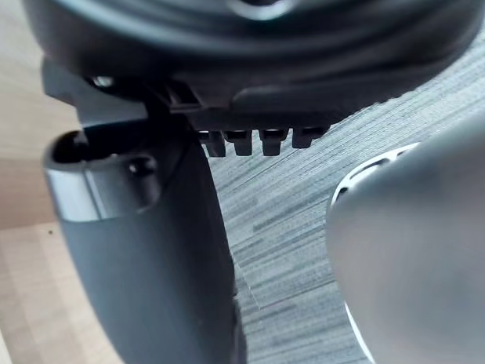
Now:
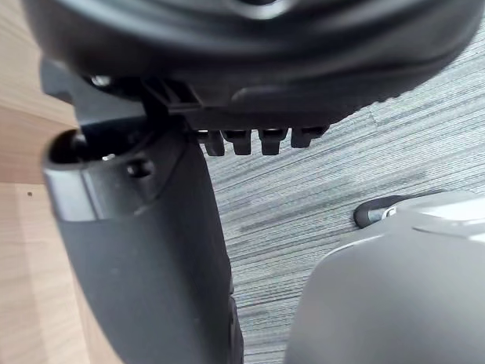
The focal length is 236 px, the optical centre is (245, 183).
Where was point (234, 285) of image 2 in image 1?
[256, 285]
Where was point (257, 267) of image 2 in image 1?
[276, 263]
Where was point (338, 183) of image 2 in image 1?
[341, 164]
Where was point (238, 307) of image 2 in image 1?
[266, 306]
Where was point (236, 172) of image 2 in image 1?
[239, 174]
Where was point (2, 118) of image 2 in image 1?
[6, 169]
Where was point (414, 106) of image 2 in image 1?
hidden
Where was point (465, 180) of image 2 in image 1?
hidden
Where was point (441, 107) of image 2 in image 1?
hidden
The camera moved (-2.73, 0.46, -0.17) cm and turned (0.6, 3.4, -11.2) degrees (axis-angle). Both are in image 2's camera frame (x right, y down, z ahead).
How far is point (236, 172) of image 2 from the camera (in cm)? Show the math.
Same point in image 1: (239, 174)
Lens distortion: small
Corrected for the turn = (239, 174) rotated by (-0.6, -3.4, 11.2) degrees = (227, 174)
Parallax in x = 227 - 236 = -9 px, too small to triangulate
Depth ~ 63.6 cm
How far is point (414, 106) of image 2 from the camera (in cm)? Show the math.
Same point in image 1: hidden, so can't triangulate
Depth ~ 50.0 cm
